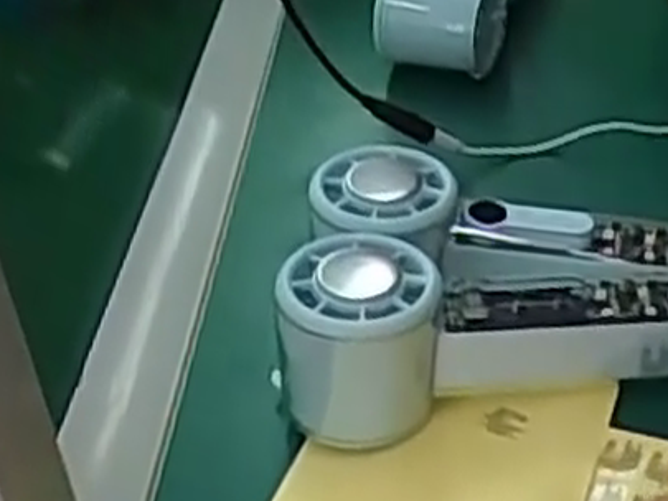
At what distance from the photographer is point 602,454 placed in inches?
17.40

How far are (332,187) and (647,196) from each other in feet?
0.629

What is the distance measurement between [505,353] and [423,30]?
0.260 meters

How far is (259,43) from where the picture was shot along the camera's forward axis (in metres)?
0.805

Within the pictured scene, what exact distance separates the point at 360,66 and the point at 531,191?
0.217 meters

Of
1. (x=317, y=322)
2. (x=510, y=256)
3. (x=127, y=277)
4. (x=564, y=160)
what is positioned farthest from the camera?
(x=127, y=277)

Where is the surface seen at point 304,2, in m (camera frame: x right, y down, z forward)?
(-0.019, -0.157, 0.791)

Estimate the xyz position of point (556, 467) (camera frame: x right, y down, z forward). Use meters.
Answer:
(0.078, 0.077, 0.439)

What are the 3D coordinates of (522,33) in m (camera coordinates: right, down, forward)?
(0.113, -0.131, 0.744)

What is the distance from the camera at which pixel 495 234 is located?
0.482 m

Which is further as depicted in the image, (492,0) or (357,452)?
(492,0)

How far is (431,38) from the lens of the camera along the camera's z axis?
0.654 m

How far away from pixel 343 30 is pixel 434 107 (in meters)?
0.147

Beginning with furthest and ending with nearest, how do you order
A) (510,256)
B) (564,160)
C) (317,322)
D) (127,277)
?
(127,277) → (564,160) → (510,256) → (317,322)

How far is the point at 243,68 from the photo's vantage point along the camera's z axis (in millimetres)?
827

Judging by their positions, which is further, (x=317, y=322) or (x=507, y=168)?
(x=507, y=168)

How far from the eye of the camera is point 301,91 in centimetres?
66.0

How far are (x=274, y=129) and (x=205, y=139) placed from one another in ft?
0.753

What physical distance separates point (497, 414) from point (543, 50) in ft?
1.135

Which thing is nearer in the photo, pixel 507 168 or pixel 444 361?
pixel 444 361

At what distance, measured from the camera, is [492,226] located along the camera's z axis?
483 millimetres

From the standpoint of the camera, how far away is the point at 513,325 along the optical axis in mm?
440

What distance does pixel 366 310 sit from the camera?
424 millimetres
